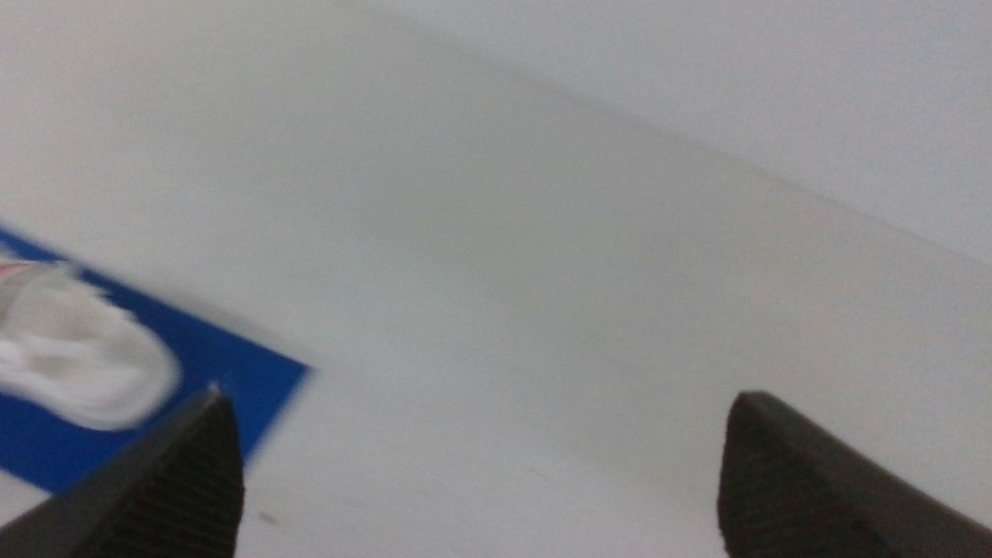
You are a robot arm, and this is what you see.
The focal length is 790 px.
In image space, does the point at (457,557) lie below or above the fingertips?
Below.

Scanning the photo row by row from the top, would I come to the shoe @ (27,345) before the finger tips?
Yes.

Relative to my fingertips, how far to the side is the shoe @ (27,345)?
171 millimeters left.

